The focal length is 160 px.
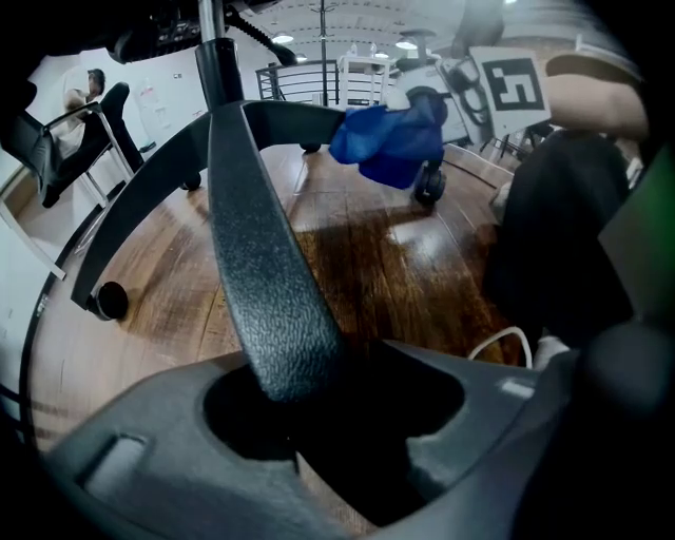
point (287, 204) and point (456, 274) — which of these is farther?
point (287, 204)

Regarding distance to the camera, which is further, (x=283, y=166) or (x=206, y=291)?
(x=283, y=166)

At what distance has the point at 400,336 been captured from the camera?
14.3 centimetres

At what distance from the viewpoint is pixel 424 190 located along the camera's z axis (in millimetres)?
269

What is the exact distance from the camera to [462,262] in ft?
0.63

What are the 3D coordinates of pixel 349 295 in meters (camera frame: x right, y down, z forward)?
(0.014, 0.032, 0.169)

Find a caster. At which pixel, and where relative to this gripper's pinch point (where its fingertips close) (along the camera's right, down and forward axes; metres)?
(428, 188), offset (0.167, -0.202, 0.150)

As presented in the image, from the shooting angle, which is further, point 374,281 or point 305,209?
point 305,209

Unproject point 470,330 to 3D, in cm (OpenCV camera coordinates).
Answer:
(15.0, 7.2, 13.9)

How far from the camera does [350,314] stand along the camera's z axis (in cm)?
15.7

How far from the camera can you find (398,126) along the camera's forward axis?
0.405ft

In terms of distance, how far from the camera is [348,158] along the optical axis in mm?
167

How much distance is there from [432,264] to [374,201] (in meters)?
0.15

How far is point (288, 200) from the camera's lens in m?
0.27

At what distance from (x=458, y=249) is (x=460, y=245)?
13mm

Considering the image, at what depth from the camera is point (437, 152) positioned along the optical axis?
4.93 inches

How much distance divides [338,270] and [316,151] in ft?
1.49

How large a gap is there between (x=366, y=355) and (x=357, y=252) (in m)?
0.12
